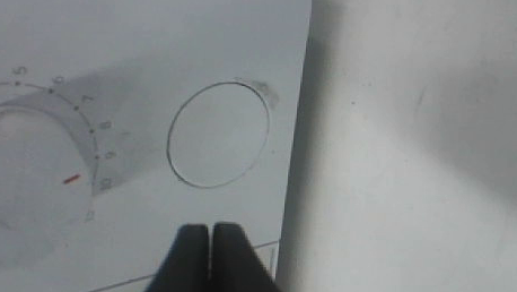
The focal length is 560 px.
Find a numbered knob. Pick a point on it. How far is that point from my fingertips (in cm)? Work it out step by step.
Where the fingertips would meet: at (206, 264), depth ≈ 12.0 cm
Numbered knob: at (9, 190), depth ≈ 14.1 cm
Forward = object depth − fingertip depth = 14.1 − 12.0 = 2.1 cm
Right of the fingertips ≈ -4.9 cm
Down from the fingertips ≈ -1.3 cm
Distance = √(forward² + right² + down²) = √(2.1² + (-4.9)² + (-1.3)²) = 5.5 cm
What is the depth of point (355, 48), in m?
0.185
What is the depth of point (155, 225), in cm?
18.6
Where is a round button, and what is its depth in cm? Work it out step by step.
Pixel: (218, 135)
Edges: (171, 167), (266, 103)
Size in pixels = √((266 − 171)² + (167 − 103)²) = 115 px
Physical size ≈ 3.8 cm
Depth = focal length × physical size ÷ size in pixels = 560 × 3.8 ÷ 115 = 18.5 cm
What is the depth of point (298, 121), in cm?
21.7
